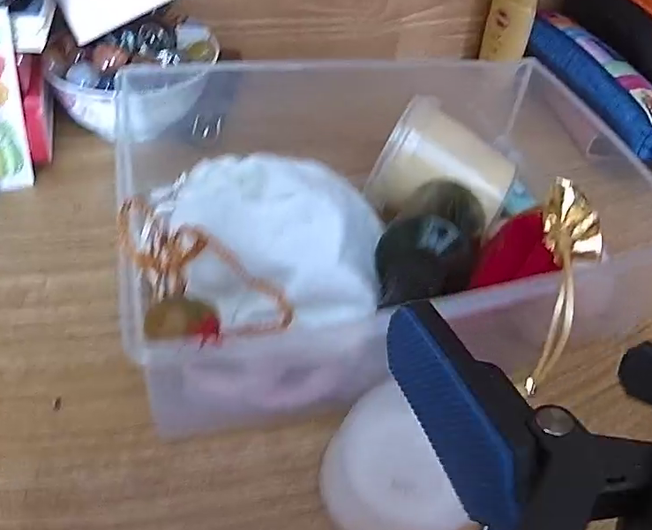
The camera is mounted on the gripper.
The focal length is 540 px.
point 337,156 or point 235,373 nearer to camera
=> point 235,373
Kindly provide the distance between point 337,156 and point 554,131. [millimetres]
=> 140
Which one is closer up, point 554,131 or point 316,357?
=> point 316,357
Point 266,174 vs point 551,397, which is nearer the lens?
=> point 266,174
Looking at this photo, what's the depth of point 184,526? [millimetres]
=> 178
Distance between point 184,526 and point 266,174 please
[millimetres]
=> 130
